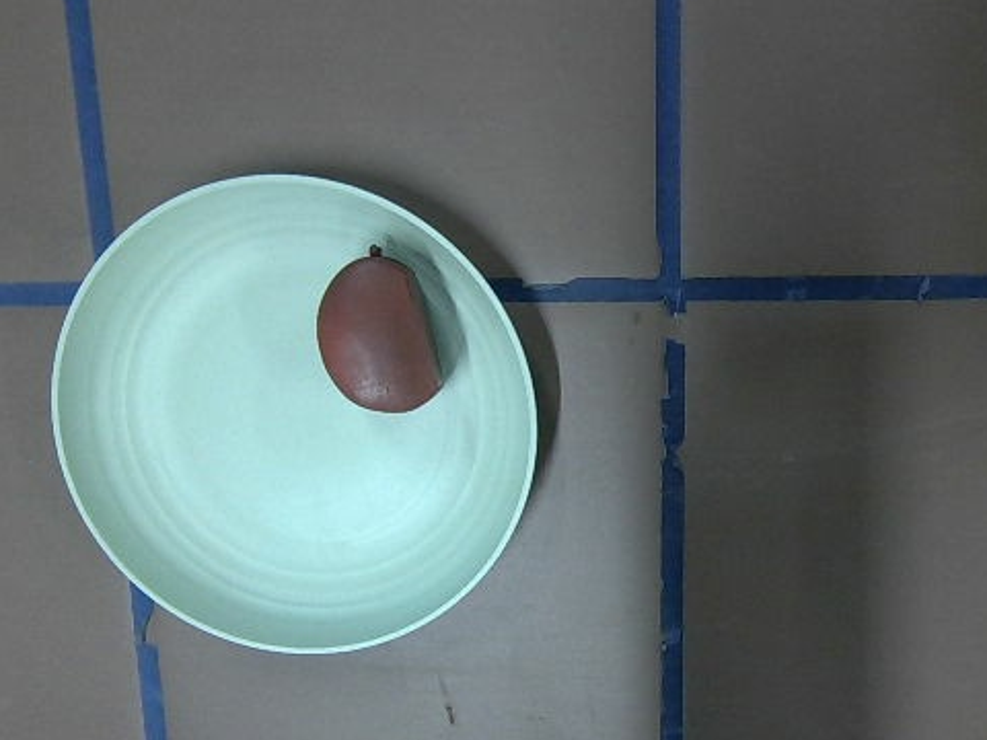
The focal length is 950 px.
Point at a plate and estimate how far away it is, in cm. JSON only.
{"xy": [274, 510], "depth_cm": 42.2}
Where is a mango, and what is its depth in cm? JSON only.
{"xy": [381, 331], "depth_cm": 36.5}
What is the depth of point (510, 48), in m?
0.387
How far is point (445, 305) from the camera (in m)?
0.398
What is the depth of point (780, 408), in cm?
41.4
